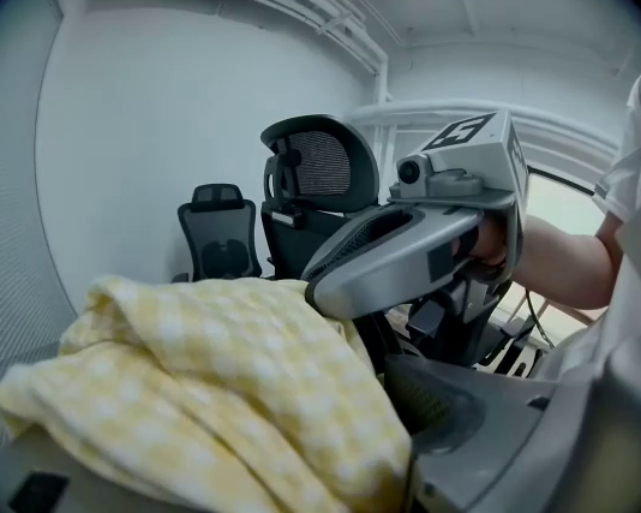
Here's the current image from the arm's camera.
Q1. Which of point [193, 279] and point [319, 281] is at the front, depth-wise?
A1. Point [319, 281]

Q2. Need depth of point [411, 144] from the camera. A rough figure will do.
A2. 196 cm

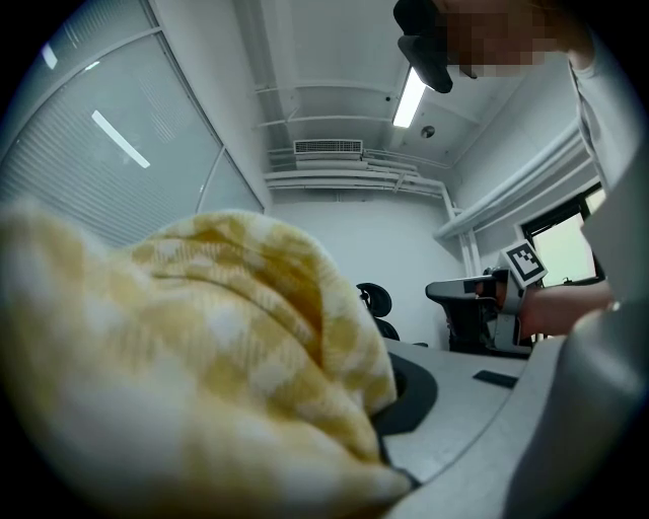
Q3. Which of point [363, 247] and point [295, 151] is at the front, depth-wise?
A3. Point [295, 151]

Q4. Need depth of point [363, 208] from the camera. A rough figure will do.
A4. 243 cm

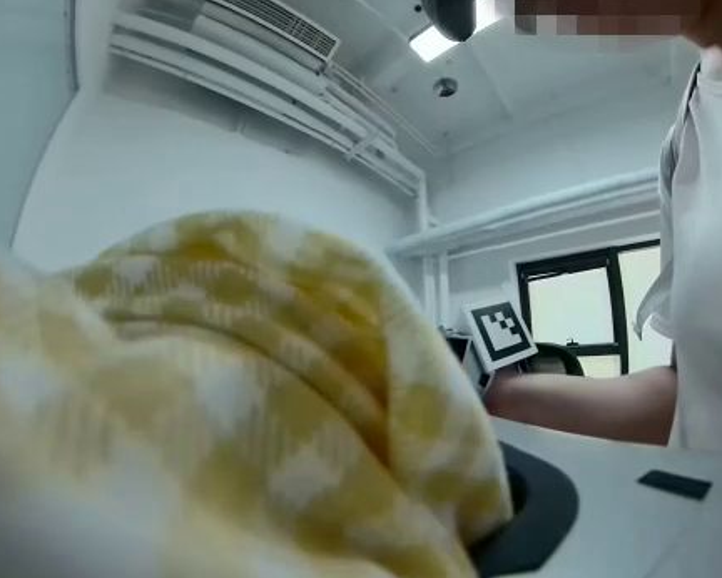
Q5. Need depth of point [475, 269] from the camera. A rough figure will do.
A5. 237 cm

